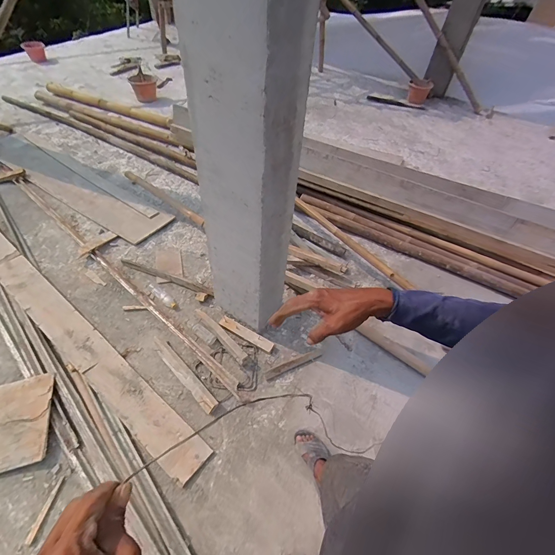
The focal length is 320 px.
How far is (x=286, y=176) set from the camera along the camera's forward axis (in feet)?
3.676

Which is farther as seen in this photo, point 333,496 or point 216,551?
point 216,551

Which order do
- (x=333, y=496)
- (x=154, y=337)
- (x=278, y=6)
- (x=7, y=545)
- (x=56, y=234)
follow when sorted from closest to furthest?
(x=278, y=6) < (x=333, y=496) < (x=7, y=545) < (x=154, y=337) < (x=56, y=234)

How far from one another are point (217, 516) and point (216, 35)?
154.5 centimetres

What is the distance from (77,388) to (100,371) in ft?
0.369

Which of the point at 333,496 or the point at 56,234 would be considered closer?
the point at 333,496

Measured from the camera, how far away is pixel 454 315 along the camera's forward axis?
1.426 ft

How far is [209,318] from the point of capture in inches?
66.31

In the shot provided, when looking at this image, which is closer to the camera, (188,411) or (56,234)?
(188,411)

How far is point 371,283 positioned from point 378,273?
0.275 ft

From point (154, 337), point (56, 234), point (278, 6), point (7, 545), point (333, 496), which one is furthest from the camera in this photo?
point (56, 234)

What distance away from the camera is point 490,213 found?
222.2 cm

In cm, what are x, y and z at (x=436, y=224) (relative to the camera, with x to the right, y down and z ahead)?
(113.5, -37.5, 229.2)

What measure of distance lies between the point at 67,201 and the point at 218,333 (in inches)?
68.06

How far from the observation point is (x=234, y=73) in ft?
2.648

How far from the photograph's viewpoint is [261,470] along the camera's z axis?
1319mm

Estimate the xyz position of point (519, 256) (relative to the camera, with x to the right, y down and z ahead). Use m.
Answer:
(1.693, -0.150, 2.247)

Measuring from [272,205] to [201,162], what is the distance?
11.18 inches

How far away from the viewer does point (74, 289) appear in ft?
6.073

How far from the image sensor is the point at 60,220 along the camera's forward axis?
2.277m

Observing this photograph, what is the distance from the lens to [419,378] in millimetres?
1648

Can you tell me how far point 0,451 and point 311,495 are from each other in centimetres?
124.7

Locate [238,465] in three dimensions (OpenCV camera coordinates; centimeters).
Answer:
(-15.9, 77.1, 131.6)
